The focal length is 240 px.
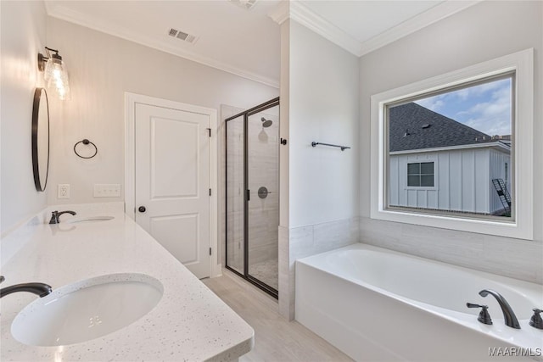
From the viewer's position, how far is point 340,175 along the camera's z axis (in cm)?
246

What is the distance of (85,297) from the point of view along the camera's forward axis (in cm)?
78

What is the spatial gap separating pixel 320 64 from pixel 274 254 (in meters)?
1.99

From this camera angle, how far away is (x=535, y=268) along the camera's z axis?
5.26 ft

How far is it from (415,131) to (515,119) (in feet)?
2.32

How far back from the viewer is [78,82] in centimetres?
212

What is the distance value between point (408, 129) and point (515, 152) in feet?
2.73

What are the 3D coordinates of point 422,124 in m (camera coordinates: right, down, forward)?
(1.44, -0.54, 2.29)

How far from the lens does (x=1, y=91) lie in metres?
0.98

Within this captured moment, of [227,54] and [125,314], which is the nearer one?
[125,314]

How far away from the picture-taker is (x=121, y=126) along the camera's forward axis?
7.63ft

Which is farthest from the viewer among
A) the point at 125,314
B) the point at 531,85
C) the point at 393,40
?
the point at 393,40

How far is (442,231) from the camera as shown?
2033mm

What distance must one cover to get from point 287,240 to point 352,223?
90cm

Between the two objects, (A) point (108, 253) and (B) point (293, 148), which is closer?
(A) point (108, 253)

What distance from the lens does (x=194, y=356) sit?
1.51 ft

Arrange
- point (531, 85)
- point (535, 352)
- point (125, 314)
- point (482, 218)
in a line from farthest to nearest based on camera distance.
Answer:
point (482, 218) → point (531, 85) → point (535, 352) → point (125, 314)

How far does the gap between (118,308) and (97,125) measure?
6.55 feet

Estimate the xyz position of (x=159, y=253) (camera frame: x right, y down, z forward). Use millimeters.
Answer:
(-495, 322, 1062)

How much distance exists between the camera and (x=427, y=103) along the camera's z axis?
2252 mm

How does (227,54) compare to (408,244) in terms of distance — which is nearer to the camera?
(408,244)

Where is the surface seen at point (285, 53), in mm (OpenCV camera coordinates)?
(119, -1084, 2053)

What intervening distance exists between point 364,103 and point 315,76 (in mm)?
736
